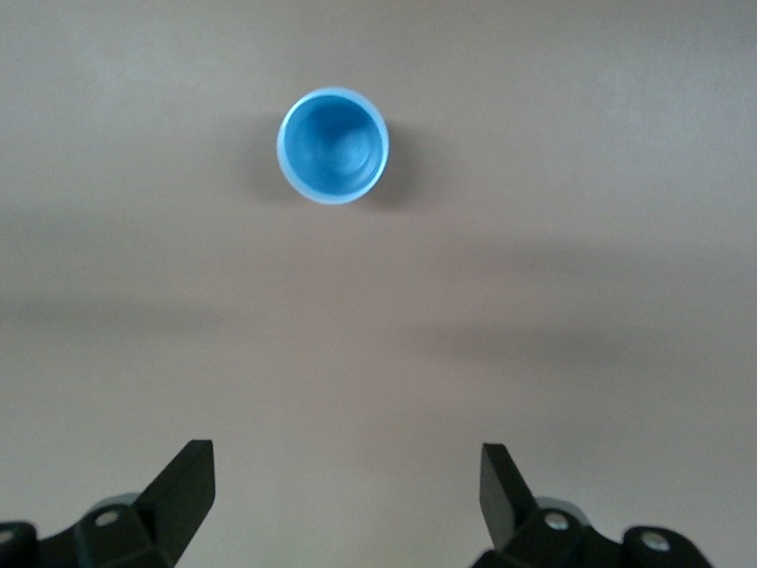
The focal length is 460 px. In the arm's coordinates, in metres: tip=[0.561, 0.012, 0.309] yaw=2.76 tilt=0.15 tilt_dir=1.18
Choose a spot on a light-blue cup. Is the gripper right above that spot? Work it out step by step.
Light-blue cup: pixel (332, 144)
Where the gripper would land: (367, 264)
Offset right in the image ≈ -0.029 m
Offset up in the image ≈ 0.115 m
Image right, in the arm's axes = (cos(yaw), sin(yaw)) = (cos(2.76), sin(2.76)) = (-0.928, 0.372)
Image up, in the arm's axes = (-sin(yaw), cos(yaw)) = (-0.372, -0.928)
Move = offset right × image right + offset up × image up = -0.029 × (-0.928, 0.372) + 0.115 × (-0.372, -0.928) = (-0.016, -0.118) m
Target = tip + move = (0.561, 0.012) + (-0.016, -0.118) = (0.545, -0.106) m
Length of the move = √((-0.016)² + (-0.118)²) = 0.119 m
Lined up (within 0.02 m)? 0.119 ≥ 0.02, so no
